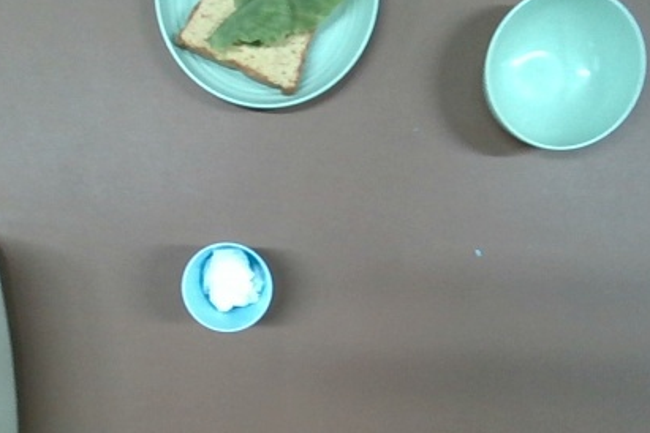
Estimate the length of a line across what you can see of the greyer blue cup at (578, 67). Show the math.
Actual span ≈ 13.4 cm
Opposite edges: (484, 67), (646, 67)
Apparent span = 646 − 484 = 162 px
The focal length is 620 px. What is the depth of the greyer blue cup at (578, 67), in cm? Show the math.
Distance from the camera = focal length × actual span ÷ apparent span = 620 × 13.4 ÷ 162 = 51.3 cm
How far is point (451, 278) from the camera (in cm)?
60.1
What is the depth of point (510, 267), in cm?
59.8
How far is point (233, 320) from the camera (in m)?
0.57
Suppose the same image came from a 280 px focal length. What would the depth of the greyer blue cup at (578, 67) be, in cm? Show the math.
Distance from the camera = focal length × actual span ÷ apparent span = 280 × 13.4 ÷ 162 = 23.2 cm
